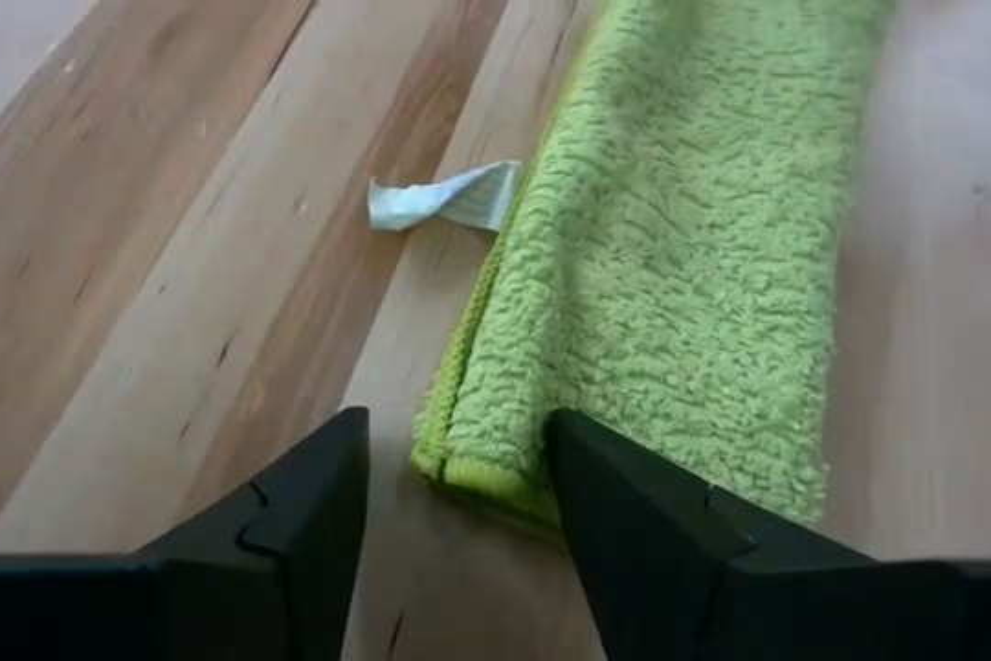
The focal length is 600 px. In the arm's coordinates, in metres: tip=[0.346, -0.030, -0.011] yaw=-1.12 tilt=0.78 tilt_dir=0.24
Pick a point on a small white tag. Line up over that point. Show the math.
Small white tag: at (443, 197)
Where the gripper would land: (470, 439)
Error right in the picture ~ -0.003 m
Error up in the picture ~ 0.054 m
Picture right, in the arm's axes = (cos(yaw), sin(yaw)) = (cos(-1.12), sin(-1.12)) = (0.436, -0.900)
Picture up, in the arm's axes = (-sin(yaw), cos(yaw)) = (0.900, 0.436)
Move = error right * picture right + error up * picture up = -0.003 * (0.436, -0.900) + 0.054 * (0.900, 0.436) = (0.047, 0.026) m
Goal = tip + move = (0.346, -0.030) + (0.047, 0.026) = (0.393, -0.004) m
Distance to move = sqrt(0.047**2 + 0.026**2) = 0.054 m
Lined up before moving (within 0.02 m)? 0.054 >= 0.02, so no
